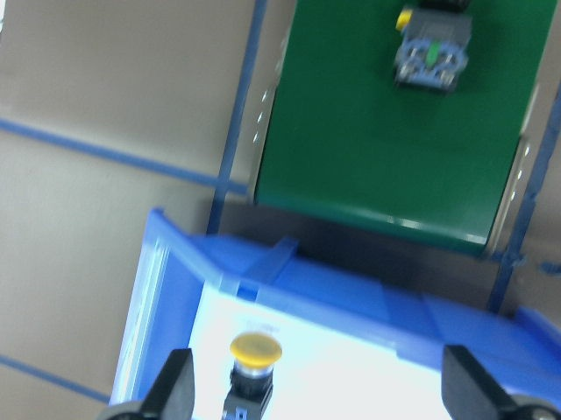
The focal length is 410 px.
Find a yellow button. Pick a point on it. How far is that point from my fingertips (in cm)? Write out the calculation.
Where the fingertips would meet: at (314, 356), depth ≈ 16.0 cm
Yellow button: at (256, 350), depth ≈ 31.5 cm
Ahead = object depth - fingertip depth = 31.5 - 16.0 = 15.5 cm
Right of the fingertips ≈ -3.4 cm
Down from the fingertips ≈ 5.1 cm
Straight-line distance = √(ahead² + right² + down²) = √(15.5² + (-3.4)² + 5.1²) = 16.7 cm
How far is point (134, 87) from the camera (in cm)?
36.5
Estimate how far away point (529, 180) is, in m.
0.31
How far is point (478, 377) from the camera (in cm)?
12.1
